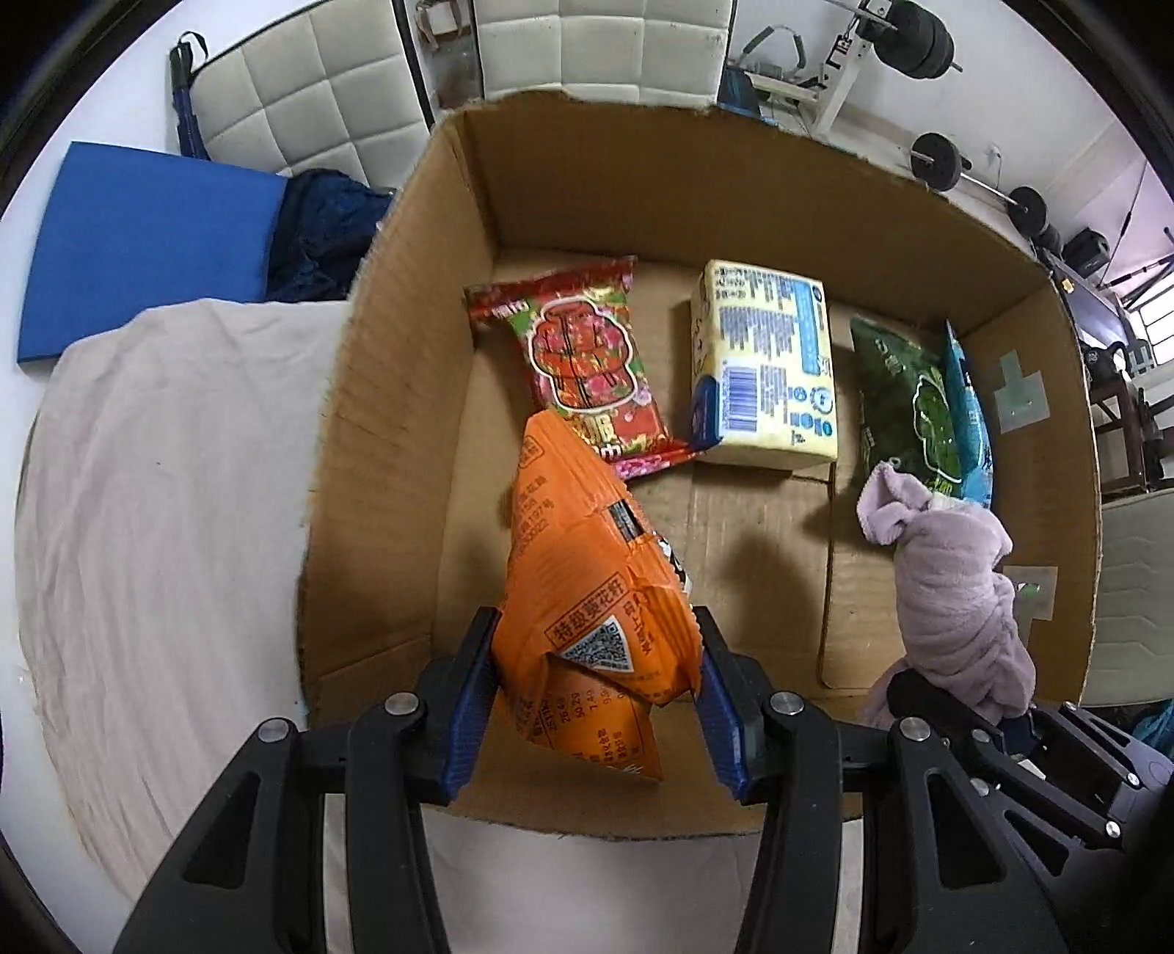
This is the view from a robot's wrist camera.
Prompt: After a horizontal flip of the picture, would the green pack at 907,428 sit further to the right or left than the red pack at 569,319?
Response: Left.

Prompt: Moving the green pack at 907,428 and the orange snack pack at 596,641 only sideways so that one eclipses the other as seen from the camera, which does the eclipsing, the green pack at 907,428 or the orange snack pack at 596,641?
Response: The orange snack pack.

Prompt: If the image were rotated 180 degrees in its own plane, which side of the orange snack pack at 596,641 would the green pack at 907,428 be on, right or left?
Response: Left.

